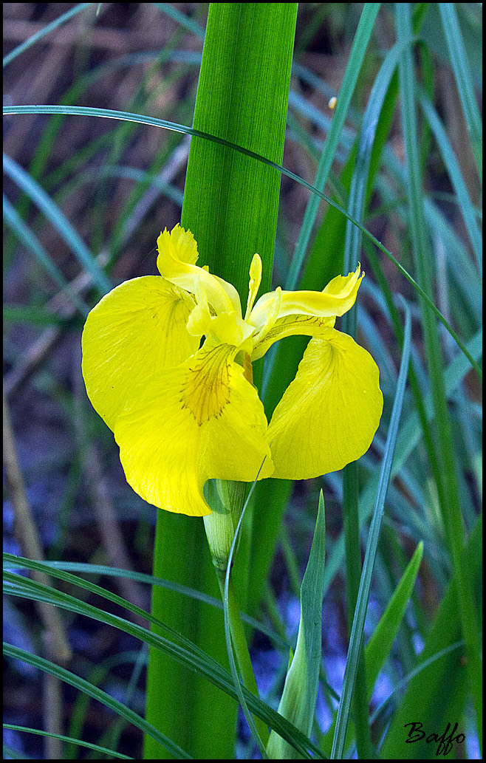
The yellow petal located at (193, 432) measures 1.6 in across.
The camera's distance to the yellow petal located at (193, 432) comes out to 7.7 in.
